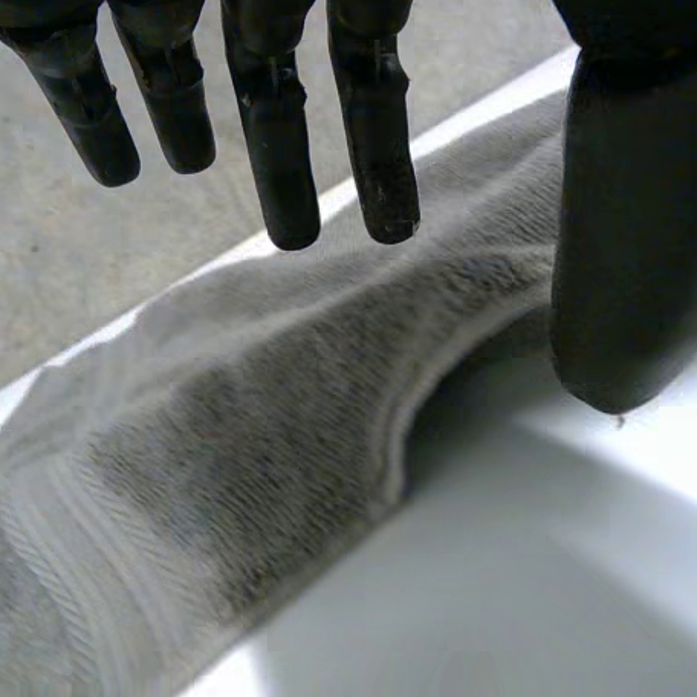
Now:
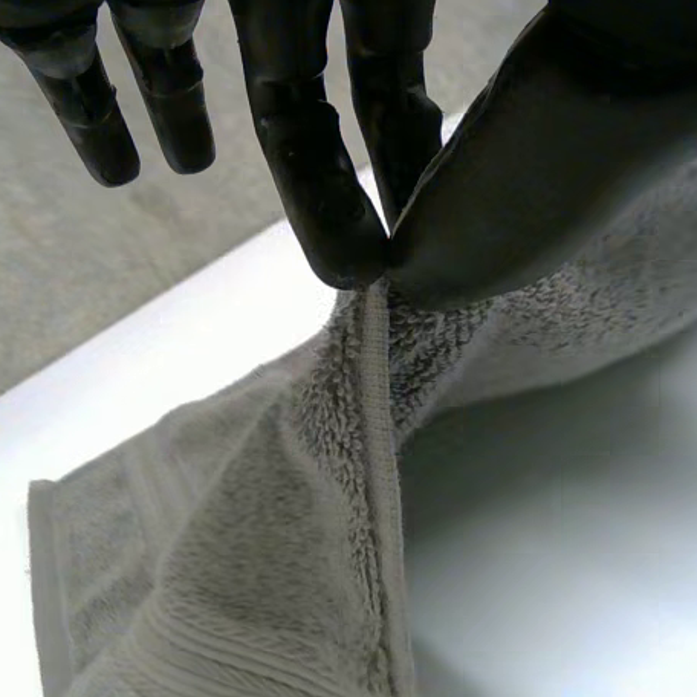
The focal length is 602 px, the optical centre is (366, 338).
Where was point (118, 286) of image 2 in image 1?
[200, 228]
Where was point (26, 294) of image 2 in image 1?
[101, 233]
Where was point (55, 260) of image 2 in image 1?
[131, 196]
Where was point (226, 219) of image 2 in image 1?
[322, 153]
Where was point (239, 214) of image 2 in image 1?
[336, 148]
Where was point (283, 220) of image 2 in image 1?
hidden
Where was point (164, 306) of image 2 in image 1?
[248, 248]
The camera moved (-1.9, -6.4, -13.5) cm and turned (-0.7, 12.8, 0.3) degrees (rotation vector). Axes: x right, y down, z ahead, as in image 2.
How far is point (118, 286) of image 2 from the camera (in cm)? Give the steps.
Match in image 1: (200, 228)
Lens distortion: small
With the camera's turn undone = (200, 228) rotated by (0.7, -12.8, -0.3) degrees = (42, 211)
Shift in x = 42 - 118 = -76 px
Pixels from centre = 42 - 366 = -324 px
Depth = (focal length · move right - pixels from centre · move ahead) / shift = (602 · (-1.9) - (-324) · (-13.5)) / (-76) = (-1143.8 - 4374) / (-76) = -5517.8 / (-76) = 72.6 cm
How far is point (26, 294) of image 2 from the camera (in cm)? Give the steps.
Match in image 1: (101, 233)
Lens distortion: small
With the camera's turn undone = (101, 233) rotated by (0.7, -12.8, -0.3) degrees = (-82, 212)
Shift in x = -82 - 26 = -108 px
Pixels from centre = -82 - 366 = -448 px
Depth = (focal length · move right - pixels from centre · move ahead) / shift = (602 · (-1.9) - (-448) · (-13.5)) / (-108) = (-1143.8 - 6048) / (-108) = -7191.8 / (-108) = 66.6 cm
